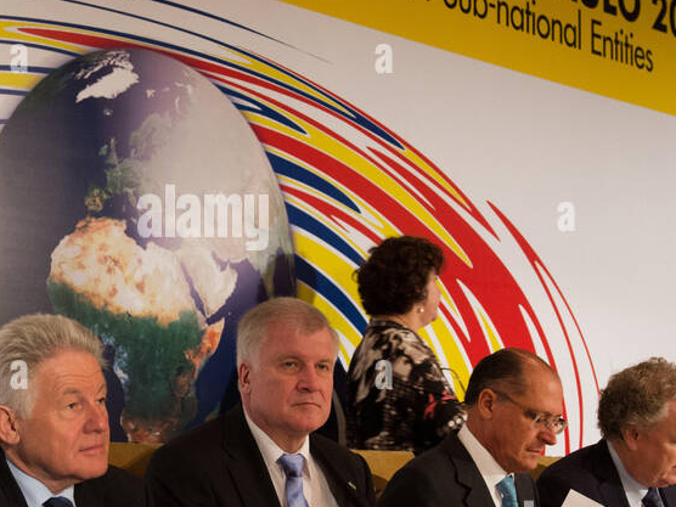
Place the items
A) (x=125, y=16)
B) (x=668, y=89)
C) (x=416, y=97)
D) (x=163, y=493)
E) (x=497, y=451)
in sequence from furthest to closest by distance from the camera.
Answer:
(x=668, y=89), (x=416, y=97), (x=125, y=16), (x=497, y=451), (x=163, y=493)

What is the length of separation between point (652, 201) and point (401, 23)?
1.77m

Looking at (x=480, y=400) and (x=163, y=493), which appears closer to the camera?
(x=163, y=493)

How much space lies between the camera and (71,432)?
221cm

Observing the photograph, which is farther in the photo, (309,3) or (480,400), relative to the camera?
(309,3)

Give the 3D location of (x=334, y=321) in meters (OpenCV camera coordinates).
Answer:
(-0.01, 0.23, 4.42)

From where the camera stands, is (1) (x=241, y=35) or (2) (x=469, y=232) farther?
(2) (x=469, y=232)

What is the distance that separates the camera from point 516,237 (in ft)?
17.4

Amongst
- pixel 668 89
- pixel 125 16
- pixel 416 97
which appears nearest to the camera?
pixel 125 16

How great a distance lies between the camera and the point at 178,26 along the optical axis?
4.06 m

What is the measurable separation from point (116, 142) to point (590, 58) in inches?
105

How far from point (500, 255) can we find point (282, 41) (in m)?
1.36

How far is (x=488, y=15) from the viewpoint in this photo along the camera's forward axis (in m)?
5.30

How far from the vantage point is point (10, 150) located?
11.7 feet

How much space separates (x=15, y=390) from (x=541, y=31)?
12.4 ft

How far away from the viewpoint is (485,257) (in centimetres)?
515

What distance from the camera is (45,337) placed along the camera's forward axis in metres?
2.32

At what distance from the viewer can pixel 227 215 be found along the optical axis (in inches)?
162

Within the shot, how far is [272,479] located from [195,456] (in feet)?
0.64

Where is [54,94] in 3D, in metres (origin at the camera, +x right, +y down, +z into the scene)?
(-0.81, -0.46, 3.68)

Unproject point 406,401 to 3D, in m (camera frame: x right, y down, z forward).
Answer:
(0.19, 0.43, 3.80)

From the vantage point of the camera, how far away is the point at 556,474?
339cm

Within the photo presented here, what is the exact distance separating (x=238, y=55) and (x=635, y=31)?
2494 mm
